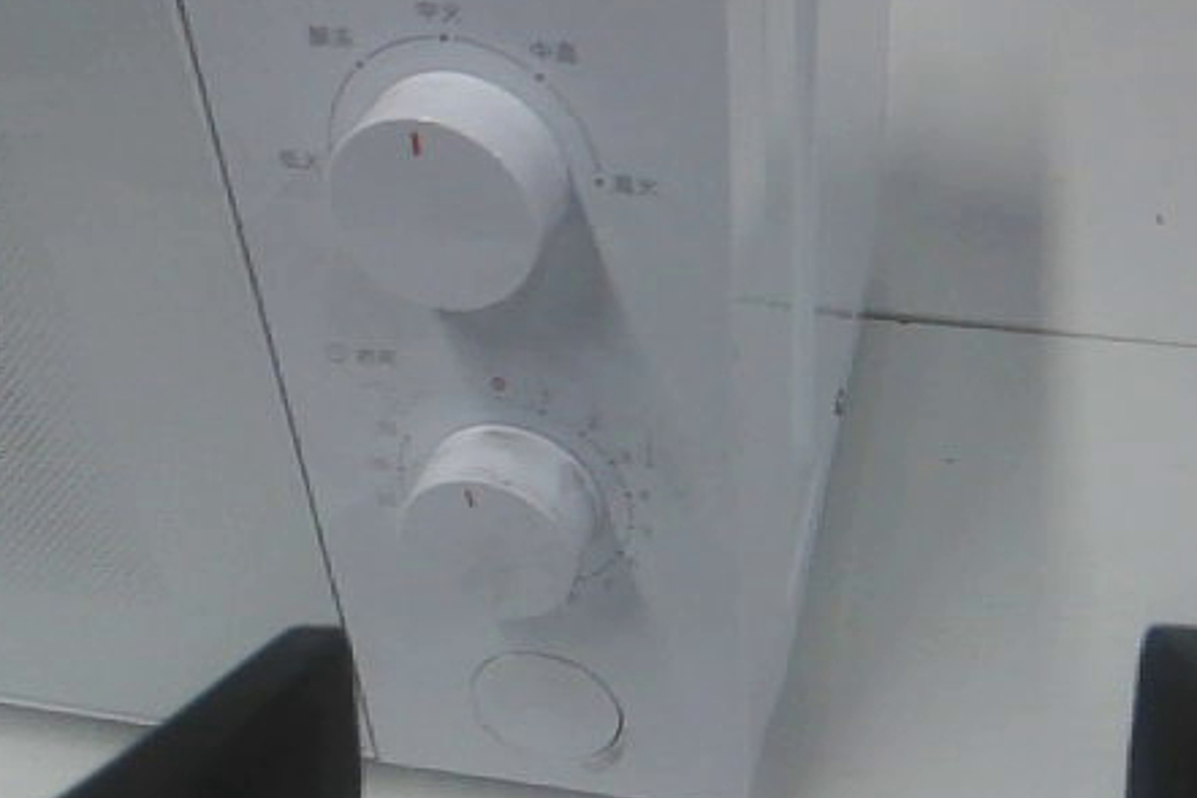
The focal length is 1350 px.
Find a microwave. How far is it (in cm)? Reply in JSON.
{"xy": [378, 142], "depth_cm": 21.4}
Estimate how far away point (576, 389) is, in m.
0.255
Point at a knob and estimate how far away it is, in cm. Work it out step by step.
Location: (451, 175)
Endpoints: (389, 289), (500, 87)
Apparent span = √((500 - 389)² + (289 - 87)²) = 230 px
Actual span ≈ 3.9 cm
Distance = focal length × actual span / apparent span = 1350 × 3.9 / 230 = 22.9 cm
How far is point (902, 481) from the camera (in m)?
0.448
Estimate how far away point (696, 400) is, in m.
0.252
